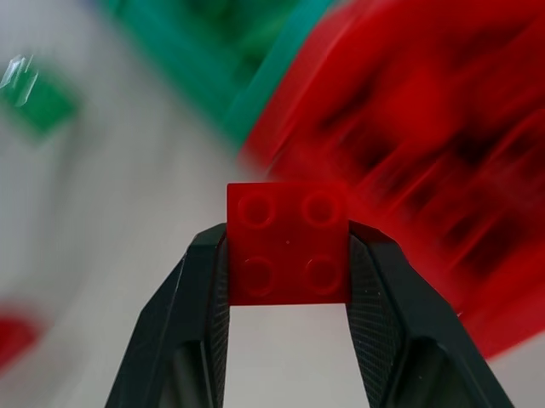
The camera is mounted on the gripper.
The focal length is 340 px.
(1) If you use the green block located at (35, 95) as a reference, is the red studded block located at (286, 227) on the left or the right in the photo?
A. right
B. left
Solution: A
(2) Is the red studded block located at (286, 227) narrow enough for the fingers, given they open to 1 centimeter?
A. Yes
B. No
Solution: B
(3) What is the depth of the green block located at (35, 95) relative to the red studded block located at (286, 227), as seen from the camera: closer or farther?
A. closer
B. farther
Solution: B
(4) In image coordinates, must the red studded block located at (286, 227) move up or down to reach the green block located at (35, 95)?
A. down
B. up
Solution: B
